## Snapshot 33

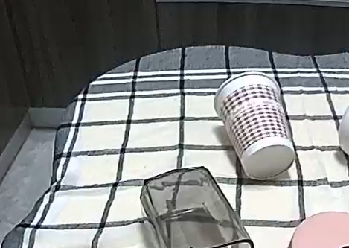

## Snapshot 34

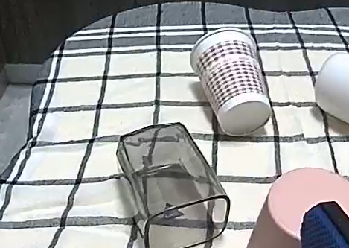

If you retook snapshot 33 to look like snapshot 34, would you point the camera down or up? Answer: down
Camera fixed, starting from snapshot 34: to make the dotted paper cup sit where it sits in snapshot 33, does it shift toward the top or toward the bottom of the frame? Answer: toward the bottom
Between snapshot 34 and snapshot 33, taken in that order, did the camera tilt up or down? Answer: up
